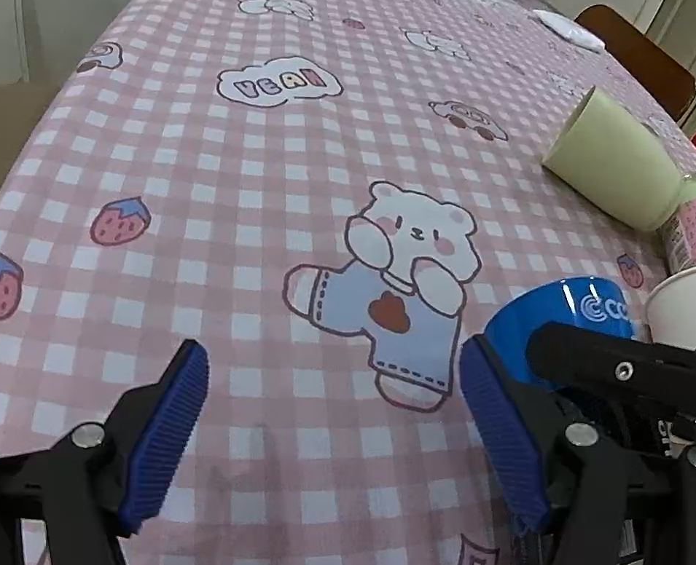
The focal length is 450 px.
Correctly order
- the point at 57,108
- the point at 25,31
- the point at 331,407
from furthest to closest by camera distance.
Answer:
1. the point at 25,31
2. the point at 57,108
3. the point at 331,407

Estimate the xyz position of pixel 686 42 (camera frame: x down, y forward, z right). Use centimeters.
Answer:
(-117.7, 160.6, 180.9)

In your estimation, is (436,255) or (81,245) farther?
(436,255)

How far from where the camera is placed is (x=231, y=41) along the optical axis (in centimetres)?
31.9

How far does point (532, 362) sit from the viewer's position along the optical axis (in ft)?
0.454

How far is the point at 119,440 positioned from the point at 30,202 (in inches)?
6.33

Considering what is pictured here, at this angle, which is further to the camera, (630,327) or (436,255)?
(436,255)

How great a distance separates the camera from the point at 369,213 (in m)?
0.239

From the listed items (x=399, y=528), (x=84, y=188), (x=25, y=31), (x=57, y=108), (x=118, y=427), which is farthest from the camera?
(x=25, y=31)

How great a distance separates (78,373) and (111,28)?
0.292 m

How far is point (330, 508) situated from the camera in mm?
146

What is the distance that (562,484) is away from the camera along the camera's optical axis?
68 millimetres

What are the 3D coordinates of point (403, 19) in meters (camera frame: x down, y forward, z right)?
(-0.304, 0.459, 0.067)

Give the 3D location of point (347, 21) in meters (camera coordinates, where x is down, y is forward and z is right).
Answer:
(-0.265, 0.405, 0.001)

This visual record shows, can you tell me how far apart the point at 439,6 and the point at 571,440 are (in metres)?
0.632

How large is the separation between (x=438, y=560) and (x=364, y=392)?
0.075 m

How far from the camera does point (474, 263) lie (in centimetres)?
24.1

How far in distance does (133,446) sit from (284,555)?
8.5 centimetres

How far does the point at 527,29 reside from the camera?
0.624 m

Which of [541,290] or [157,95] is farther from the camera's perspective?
[157,95]

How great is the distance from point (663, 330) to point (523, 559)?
0.153 meters

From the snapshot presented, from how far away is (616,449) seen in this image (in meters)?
0.070

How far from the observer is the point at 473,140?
321 millimetres
